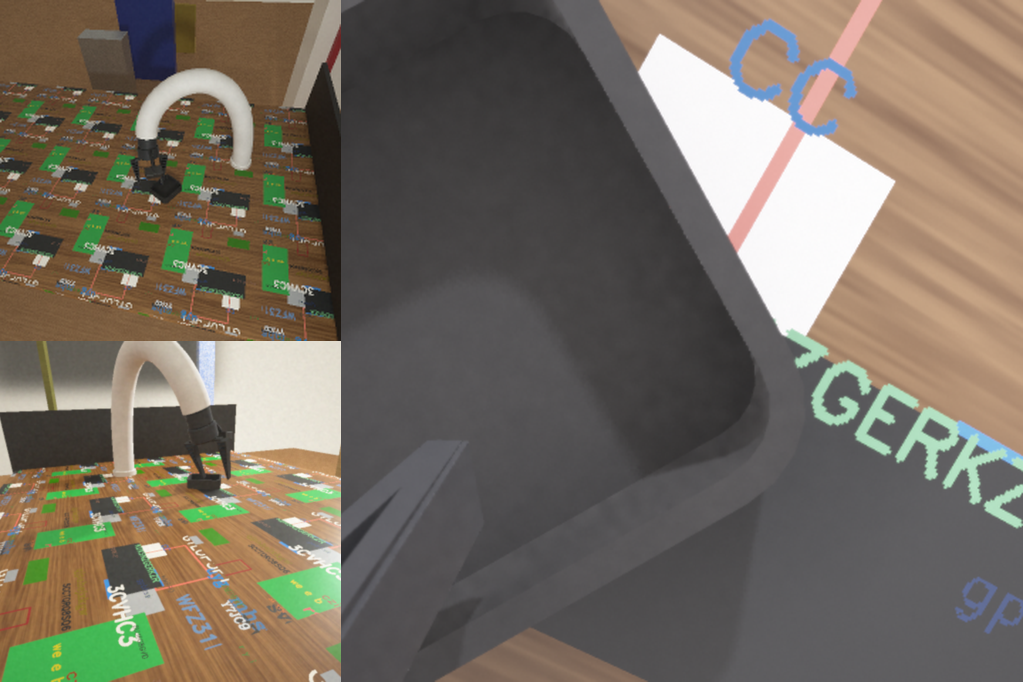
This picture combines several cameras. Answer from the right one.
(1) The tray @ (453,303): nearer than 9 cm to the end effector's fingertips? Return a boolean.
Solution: true
